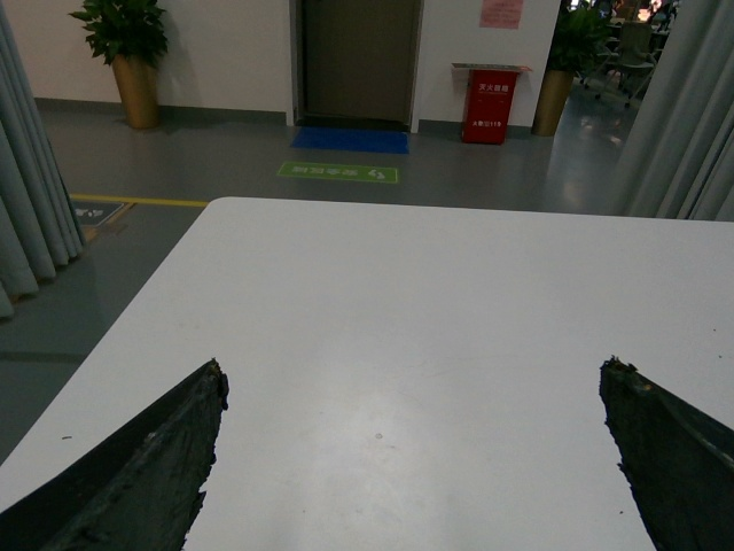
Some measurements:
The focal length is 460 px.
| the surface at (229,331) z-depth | 436 millimetres |
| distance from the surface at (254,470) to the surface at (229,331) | 164 millimetres |
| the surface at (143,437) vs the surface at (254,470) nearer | The surface at (143,437) |
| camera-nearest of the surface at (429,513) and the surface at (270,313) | The surface at (429,513) |
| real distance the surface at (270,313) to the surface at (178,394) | 384 millimetres |
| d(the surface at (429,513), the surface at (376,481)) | 39 millimetres |
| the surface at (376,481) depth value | 300 millimetres |
